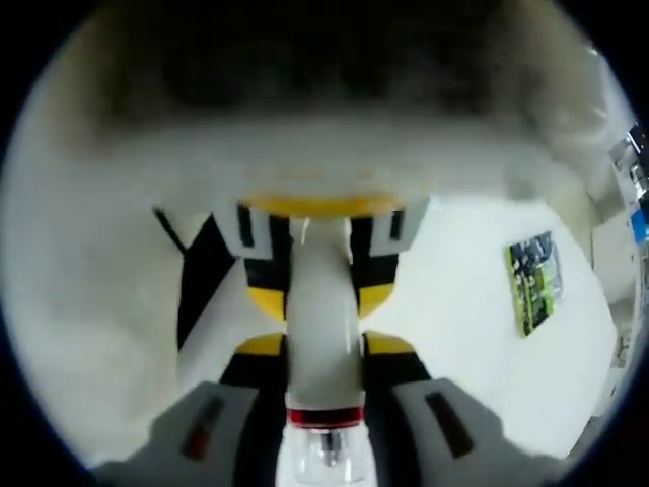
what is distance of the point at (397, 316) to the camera 17.5 centimetres
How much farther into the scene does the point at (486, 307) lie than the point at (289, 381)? 9.0 centimetres
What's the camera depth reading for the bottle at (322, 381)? 7.8 centimetres
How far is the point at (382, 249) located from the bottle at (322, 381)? 6.6 centimetres
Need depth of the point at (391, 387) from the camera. 5.5 centimetres
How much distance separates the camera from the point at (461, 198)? 21.3 centimetres
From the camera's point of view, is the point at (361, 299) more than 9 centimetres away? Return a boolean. true
